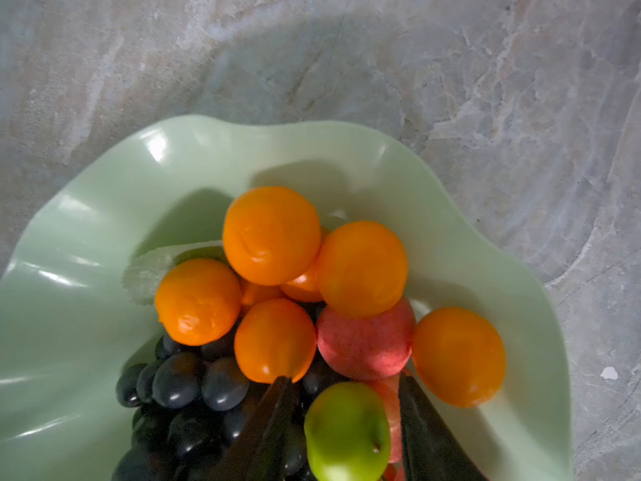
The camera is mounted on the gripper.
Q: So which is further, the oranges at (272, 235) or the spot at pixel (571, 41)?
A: spot at pixel (571, 41)
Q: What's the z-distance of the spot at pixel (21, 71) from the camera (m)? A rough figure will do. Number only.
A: 0.17
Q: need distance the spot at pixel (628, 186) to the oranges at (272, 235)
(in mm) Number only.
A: 180
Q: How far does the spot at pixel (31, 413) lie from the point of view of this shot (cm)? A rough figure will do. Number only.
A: 13
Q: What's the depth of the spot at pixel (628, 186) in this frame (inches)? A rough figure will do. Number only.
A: 5
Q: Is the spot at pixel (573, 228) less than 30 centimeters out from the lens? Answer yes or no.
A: Yes
